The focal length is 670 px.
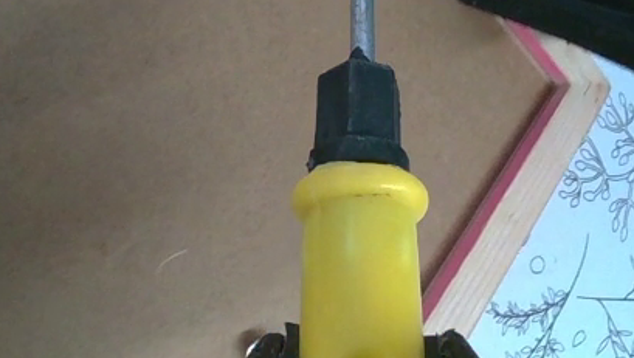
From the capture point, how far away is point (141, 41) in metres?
0.162

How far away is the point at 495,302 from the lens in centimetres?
20.9

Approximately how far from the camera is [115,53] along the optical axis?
159 millimetres

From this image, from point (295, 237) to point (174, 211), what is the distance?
0.033m

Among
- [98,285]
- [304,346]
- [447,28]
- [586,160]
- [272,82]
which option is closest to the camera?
[304,346]

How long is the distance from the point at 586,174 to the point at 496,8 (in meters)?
0.078

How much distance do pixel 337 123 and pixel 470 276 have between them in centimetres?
11.8

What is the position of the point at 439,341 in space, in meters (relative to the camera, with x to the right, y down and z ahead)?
(0.015, 0.020, 0.085)

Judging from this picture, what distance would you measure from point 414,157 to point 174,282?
7.7cm

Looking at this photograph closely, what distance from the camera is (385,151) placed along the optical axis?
0.091 metres

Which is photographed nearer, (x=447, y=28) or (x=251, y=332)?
(x=251, y=332)

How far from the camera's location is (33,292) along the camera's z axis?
14.8 cm

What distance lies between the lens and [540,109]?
22.0 centimetres

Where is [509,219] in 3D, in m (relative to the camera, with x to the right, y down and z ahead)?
(0.060, 0.012, 0.207)

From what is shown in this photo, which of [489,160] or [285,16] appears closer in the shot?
[285,16]

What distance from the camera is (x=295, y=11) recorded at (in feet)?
0.595

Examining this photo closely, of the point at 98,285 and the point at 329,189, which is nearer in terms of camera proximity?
the point at 329,189

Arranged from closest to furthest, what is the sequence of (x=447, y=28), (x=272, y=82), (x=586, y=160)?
1. (x=272, y=82)
2. (x=447, y=28)
3. (x=586, y=160)

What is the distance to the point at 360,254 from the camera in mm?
85

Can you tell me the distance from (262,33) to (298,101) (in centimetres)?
2.0

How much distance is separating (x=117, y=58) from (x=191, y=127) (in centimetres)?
2.4

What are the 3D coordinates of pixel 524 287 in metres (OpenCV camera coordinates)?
(0.067, 0.034, 0.215)

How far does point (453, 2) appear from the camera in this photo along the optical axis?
8.10 inches
